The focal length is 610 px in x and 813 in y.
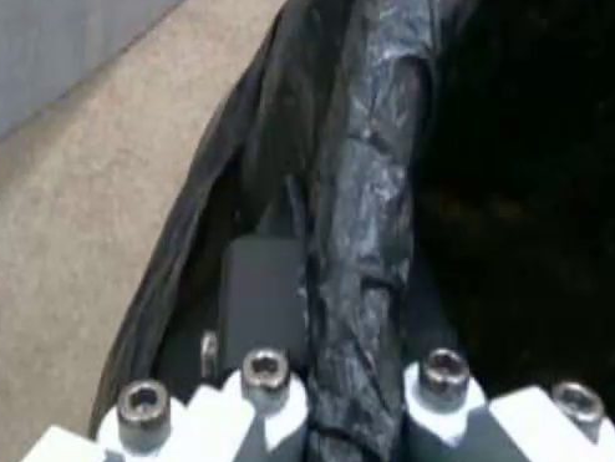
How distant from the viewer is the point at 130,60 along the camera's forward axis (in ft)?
2.15

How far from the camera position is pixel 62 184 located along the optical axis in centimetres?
55.3

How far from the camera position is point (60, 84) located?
58.5 cm

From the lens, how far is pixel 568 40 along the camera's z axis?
0.20 metres

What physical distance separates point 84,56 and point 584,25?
1.691ft

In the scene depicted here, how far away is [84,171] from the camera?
22.31 inches

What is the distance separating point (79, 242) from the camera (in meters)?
0.53

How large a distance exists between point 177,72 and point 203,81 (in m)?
0.03

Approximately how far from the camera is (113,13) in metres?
0.60

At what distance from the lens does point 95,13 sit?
22.59 inches

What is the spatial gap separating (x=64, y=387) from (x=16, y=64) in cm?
22.0

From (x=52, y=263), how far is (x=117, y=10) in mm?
215

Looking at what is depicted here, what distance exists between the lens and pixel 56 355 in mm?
476

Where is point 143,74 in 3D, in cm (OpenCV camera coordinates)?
(-17.8, -12.8, 65.0)

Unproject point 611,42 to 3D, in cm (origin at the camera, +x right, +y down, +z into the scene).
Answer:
(9.5, -4.4, 19.8)

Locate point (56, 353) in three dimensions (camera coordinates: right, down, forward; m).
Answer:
(-0.203, 0.074, 0.477)
